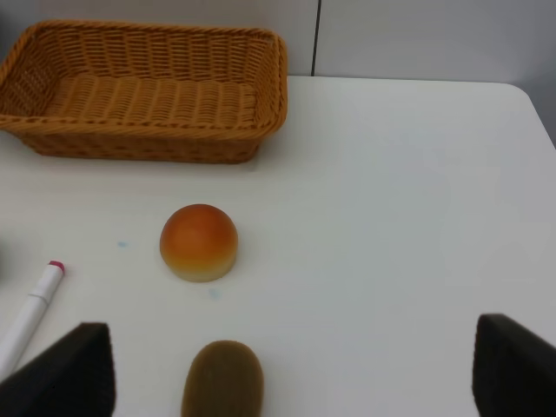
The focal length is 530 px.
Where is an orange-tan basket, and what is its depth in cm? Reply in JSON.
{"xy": [107, 90], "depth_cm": 62.0}
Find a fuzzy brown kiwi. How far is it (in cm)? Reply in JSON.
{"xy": [224, 387], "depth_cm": 34.4}
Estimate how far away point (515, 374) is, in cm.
9.5
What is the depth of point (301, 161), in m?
0.558
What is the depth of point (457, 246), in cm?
48.9
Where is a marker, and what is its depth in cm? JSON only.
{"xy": [14, 342], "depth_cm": 39.7}
